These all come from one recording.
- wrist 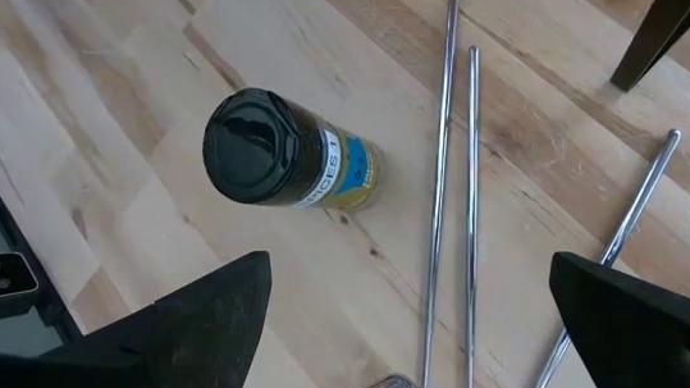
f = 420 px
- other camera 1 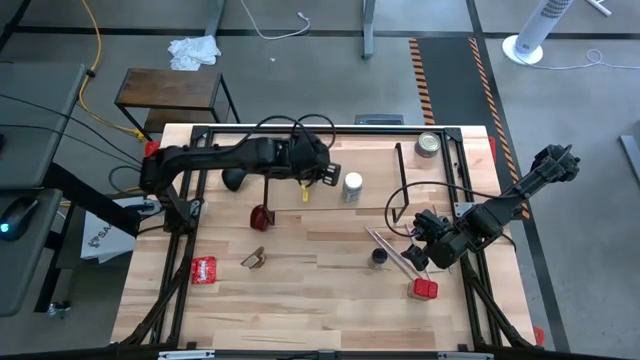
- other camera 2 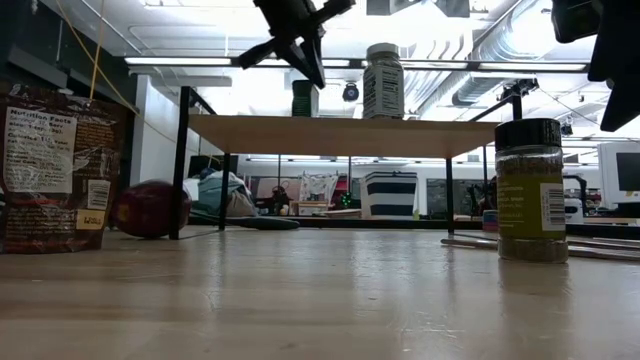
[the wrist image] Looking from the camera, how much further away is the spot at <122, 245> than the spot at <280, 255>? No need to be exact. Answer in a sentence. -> The depth offset of the spot at <122, 245> relative to the spot at <280, 255> is 0.06 metres.
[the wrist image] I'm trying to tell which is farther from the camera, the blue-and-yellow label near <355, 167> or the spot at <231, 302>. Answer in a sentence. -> Between the blue-and-yellow label near <355, 167> and the spot at <231, 302>, the more distant from the lens is the blue-and-yellow label near <355, 167>.
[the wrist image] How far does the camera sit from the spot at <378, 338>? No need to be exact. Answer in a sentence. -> Measured from the camera, the spot at <378, 338> is 0.24 metres away.
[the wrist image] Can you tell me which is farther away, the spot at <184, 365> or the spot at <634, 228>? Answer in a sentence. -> Depth comparison of the spot at <184, 365> and the spot at <634, 228>: the farther is the spot at <634, 228>.
